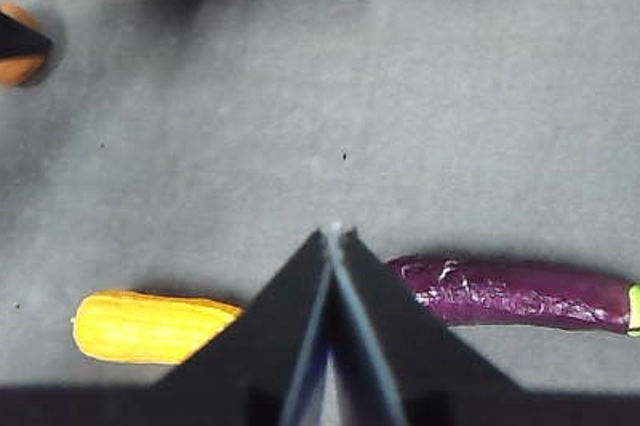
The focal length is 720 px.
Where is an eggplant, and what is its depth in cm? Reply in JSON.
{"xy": [471, 292], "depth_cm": 39.3}
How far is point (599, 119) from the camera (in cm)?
45.1
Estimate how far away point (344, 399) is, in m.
0.116
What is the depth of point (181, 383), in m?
0.077
